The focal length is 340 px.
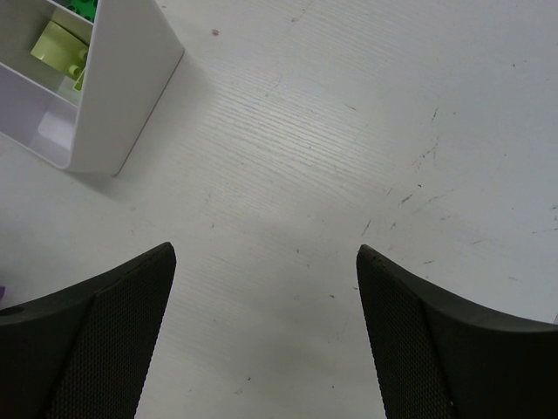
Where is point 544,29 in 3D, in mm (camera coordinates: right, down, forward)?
(236, -165, 301)

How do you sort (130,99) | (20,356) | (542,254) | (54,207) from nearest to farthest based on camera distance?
(20,356)
(130,99)
(542,254)
(54,207)

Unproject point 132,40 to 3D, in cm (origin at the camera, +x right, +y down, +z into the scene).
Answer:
(-10.4, -12.4, 24.1)

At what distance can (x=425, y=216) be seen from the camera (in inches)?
12.13

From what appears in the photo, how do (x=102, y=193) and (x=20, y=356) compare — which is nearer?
(x=20, y=356)

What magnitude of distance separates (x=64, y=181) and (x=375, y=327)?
0.323 meters

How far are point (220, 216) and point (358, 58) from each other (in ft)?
0.632

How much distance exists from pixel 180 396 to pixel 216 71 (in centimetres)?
30.8

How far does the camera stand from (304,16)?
0.313 m

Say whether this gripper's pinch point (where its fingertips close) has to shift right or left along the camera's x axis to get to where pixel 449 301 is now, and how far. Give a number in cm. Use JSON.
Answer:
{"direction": "right", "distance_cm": 5.0}

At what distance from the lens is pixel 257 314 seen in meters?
0.316

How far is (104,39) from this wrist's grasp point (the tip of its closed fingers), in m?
0.178

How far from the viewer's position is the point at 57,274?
325 mm

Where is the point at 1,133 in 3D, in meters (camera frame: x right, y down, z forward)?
(-0.214, -0.062, 0.260)

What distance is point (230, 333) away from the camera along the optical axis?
31.7cm

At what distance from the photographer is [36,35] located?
27.4cm

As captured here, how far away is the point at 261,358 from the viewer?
0.316 metres

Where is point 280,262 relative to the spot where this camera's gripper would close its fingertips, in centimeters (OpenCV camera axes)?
(0.7, 2.7, 16.5)

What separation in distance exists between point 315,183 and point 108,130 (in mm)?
177

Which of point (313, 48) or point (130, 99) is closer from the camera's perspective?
point (130, 99)

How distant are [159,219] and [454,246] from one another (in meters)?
0.272

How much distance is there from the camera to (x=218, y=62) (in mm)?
317

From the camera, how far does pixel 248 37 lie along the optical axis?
31.6 centimetres

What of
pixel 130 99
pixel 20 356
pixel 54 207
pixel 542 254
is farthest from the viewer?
pixel 54 207

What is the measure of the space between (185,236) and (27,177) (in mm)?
165

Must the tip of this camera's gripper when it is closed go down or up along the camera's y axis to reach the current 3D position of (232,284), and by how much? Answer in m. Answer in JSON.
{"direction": "down", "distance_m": 0.048}

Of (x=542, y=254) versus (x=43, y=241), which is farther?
(x=43, y=241)
